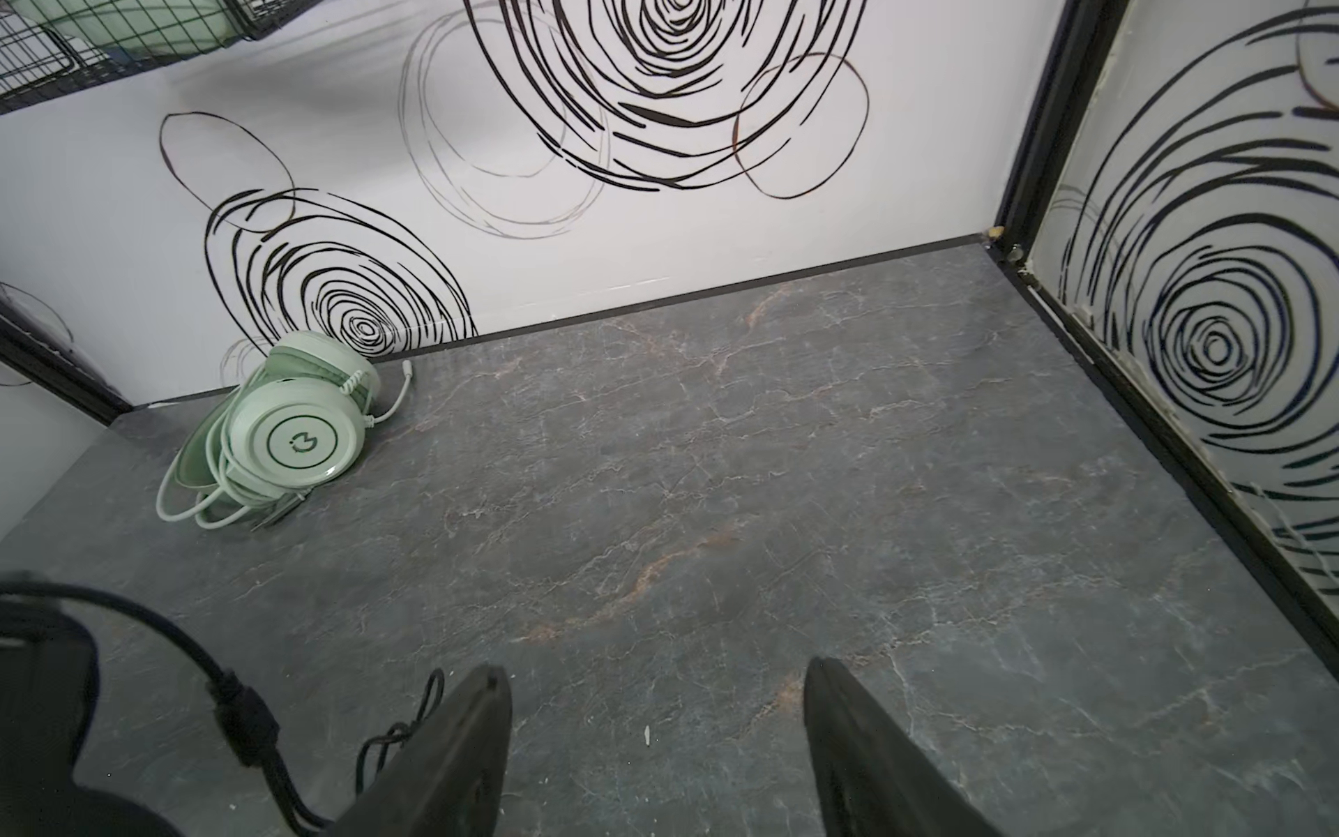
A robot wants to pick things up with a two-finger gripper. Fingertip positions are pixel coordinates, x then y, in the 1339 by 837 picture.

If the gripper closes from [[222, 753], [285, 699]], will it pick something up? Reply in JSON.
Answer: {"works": true}

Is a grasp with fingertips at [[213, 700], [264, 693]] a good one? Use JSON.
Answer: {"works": false, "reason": "too_narrow"}

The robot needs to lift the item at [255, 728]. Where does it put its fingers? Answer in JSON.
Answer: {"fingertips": [[209, 730], [266, 666]]}

